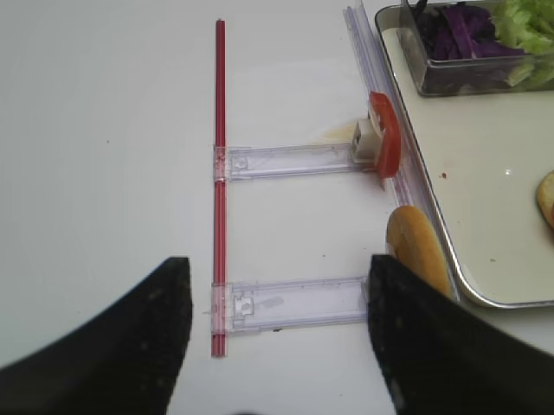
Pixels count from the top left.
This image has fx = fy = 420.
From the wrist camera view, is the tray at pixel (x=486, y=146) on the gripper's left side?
no

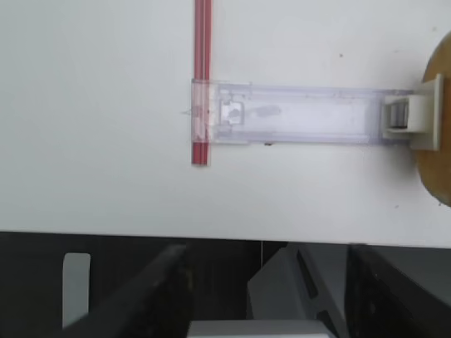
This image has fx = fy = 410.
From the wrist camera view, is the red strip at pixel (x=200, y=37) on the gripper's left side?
yes

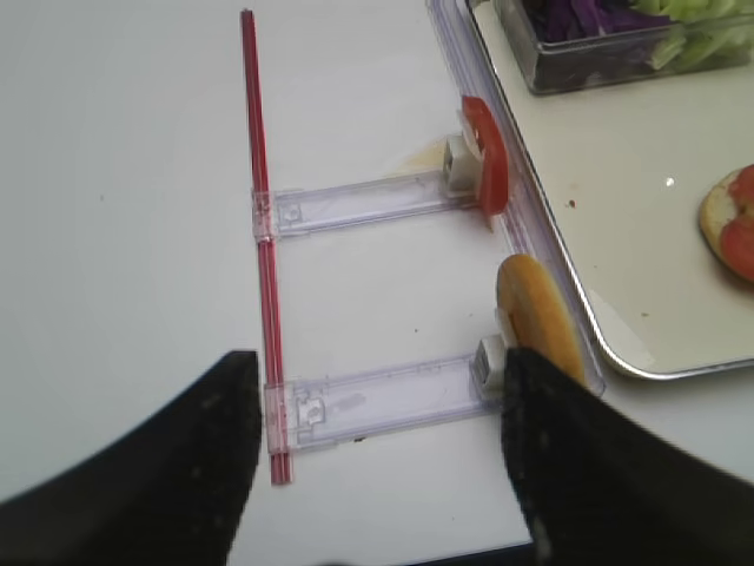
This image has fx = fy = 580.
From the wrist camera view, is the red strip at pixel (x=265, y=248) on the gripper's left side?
yes

